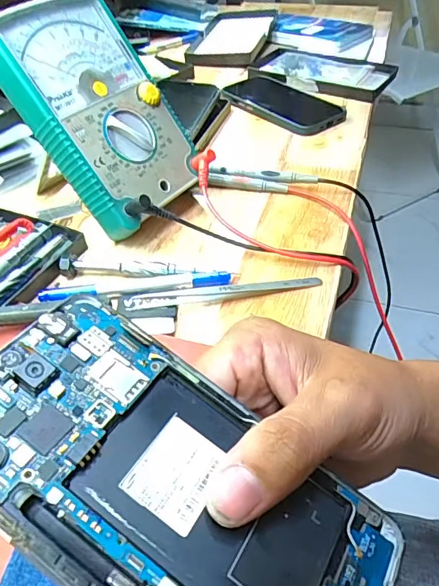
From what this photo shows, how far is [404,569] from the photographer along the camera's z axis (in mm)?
306

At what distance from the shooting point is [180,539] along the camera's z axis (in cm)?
14.1

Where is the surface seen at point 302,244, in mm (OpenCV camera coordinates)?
(65, -38, 363)

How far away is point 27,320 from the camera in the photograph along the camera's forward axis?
28.9 centimetres

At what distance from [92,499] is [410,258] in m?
1.595

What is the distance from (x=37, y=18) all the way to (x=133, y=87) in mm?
79

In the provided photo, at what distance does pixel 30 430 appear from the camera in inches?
5.66

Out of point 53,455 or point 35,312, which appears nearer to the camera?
point 53,455

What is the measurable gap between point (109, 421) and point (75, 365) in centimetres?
2.4

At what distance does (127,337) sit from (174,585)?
0.082 metres

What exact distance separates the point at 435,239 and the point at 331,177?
4.400 feet

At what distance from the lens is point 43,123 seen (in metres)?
0.324

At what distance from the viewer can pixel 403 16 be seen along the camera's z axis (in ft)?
6.226

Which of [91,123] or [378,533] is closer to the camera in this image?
[378,533]

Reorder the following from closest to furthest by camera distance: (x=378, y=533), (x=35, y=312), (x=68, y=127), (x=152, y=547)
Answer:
(x=152, y=547) < (x=378, y=533) < (x=35, y=312) < (x=68, y=127)

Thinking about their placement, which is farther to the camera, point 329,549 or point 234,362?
point 234,362

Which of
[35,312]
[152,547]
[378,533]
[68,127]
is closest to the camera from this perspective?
[152,547]

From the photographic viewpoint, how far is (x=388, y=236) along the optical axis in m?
1.613

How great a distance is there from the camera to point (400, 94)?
1.350m

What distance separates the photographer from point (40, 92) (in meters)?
0.319

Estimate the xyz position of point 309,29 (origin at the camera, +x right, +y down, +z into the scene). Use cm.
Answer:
(14.6, -42.6, 74.9)

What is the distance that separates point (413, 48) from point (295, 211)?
161.8 centimetres

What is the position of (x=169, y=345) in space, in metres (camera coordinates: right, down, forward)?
(-0.031, 0.033, 0.288)
